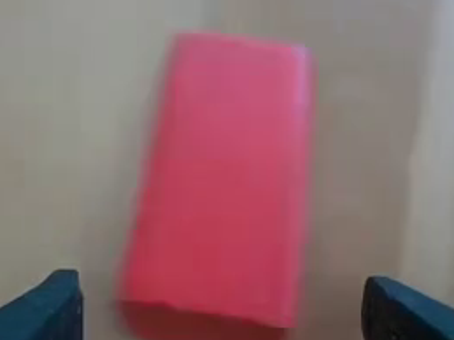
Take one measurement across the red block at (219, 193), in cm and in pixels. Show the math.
Actual size ≈ 3.0 cm
Edge pixels: (142, 183), (305, 206)
Size in the image = √((305 - 142)² + (206 - 183)²) = 165 px
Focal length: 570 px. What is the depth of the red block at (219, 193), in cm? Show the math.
Depth = focal length × actual size / size in the image = 570 × 3.0 / 165 = 10.4 cm
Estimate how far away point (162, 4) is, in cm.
12.4
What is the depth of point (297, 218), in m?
0.101
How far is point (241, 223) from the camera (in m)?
0.100
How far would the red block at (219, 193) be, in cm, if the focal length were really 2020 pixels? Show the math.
Depth = focal length × actual size / size in the image = 2020 × 3.0 / 165 = 36.7 cm
